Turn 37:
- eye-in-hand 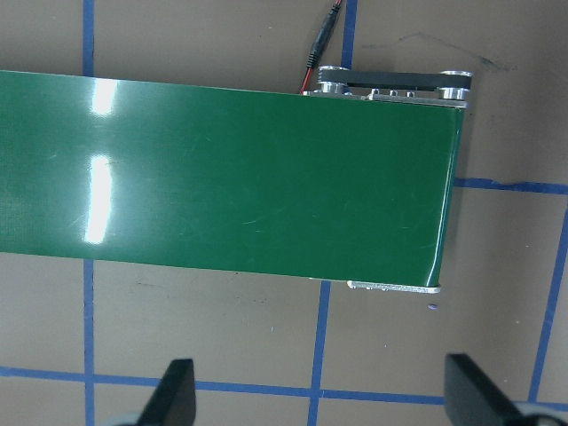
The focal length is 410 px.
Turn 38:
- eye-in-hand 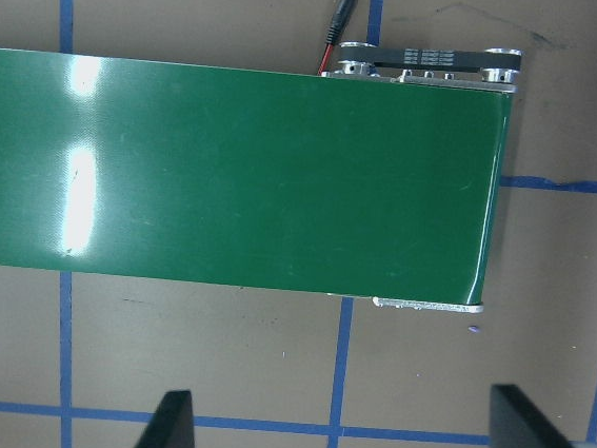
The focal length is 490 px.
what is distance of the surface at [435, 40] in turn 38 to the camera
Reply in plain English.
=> From where the picture was taken, the surface at [435, 40] in turn 38 is about 38.4 cm away.
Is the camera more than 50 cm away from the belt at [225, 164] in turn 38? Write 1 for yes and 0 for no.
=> 0
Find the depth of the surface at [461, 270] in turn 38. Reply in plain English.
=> The distance from the camera to the surface at [461, 270] in turn 38 is 35.2 cm.
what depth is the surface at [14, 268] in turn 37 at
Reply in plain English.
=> In camera coordinates, the surface at [14, 268] in turn 37 has a depth of 42.3 cm.
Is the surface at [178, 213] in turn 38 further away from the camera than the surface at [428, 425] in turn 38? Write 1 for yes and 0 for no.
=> 0
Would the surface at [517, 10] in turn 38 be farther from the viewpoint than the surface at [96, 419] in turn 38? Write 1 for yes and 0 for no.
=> 0
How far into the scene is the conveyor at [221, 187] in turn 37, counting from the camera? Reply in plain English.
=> The conveyor at [221, 187] in turn 37 has a depth from the camera of 34.4 cm.
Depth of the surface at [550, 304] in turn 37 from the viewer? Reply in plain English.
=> From the lens, the surface at [550, 304] in turn 37 is about 43.0 cm away.
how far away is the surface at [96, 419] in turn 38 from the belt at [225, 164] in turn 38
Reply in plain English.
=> The direct distance between the belt at [225, 164] in turn 38 and the surface at [96, 419] in turn 38 works out to 28.1 cm.
